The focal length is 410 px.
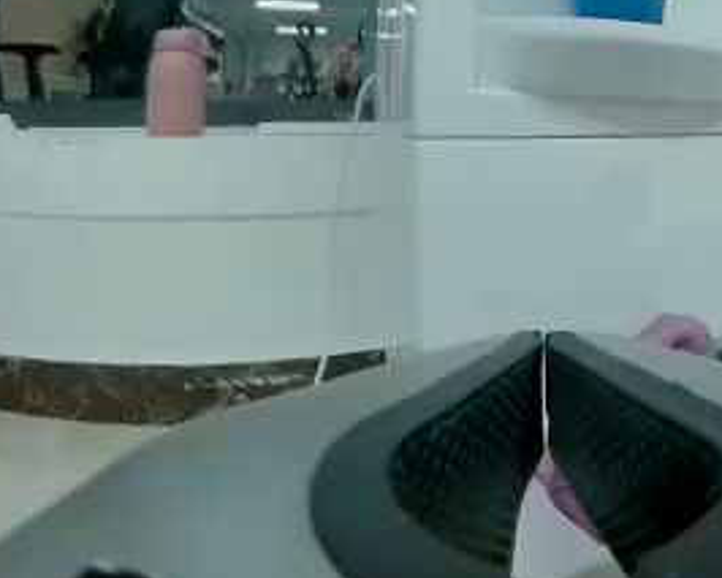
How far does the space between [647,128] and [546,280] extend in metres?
0.10

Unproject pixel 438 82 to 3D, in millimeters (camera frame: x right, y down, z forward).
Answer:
(30, -90, 167)

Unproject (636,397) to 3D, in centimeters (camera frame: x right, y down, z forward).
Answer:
(5.1, 2.5, 7.2)

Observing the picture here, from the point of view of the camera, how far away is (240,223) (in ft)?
1.70

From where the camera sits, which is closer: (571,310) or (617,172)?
(617,172)

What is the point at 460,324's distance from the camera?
21.3cm

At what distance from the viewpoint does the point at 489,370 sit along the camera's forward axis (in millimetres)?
95

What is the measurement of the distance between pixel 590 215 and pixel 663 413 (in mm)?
157

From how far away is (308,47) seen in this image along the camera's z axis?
0.82 m

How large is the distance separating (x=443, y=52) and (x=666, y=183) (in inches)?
6.00

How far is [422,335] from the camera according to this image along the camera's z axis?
8.48 inches

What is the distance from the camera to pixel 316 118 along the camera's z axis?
73.6 centimetres

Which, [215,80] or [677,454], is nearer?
[677,454]

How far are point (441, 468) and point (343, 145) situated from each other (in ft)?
1.47

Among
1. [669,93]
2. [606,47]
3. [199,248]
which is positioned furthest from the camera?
[199,248]

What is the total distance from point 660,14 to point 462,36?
107mm

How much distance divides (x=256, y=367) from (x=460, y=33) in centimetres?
52.3

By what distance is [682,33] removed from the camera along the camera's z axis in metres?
0.12

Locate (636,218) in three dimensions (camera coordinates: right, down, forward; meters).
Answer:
(0.151, -0.031, 0.194)

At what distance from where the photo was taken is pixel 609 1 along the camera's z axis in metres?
0.13

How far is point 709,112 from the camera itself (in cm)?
17.0

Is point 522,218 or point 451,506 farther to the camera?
point 522,218

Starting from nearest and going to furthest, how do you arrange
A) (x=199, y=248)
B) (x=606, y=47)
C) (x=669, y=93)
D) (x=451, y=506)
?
(x=451, y=506)
(x=606, y=47)
(x=669, y=93)
(x=199, y=248)
